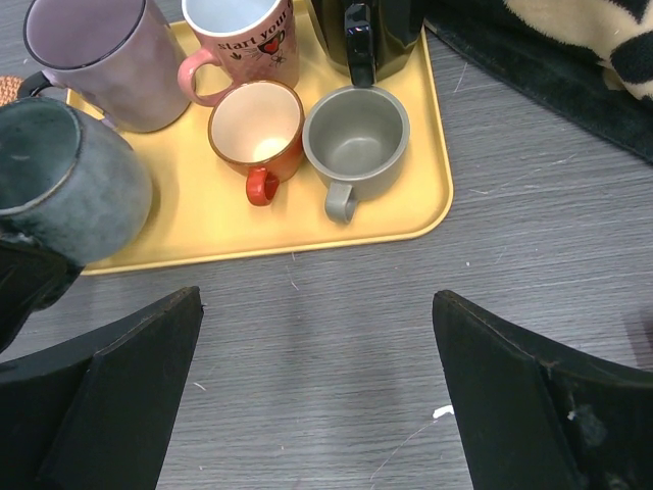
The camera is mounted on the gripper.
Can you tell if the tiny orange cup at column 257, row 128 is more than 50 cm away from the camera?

Nope

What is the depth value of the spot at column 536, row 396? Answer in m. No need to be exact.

0.08

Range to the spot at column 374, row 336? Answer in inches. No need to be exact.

10

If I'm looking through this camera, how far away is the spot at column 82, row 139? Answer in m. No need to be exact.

0.22

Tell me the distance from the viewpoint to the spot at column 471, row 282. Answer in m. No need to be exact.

0.27

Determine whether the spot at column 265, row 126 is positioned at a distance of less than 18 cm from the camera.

Nope

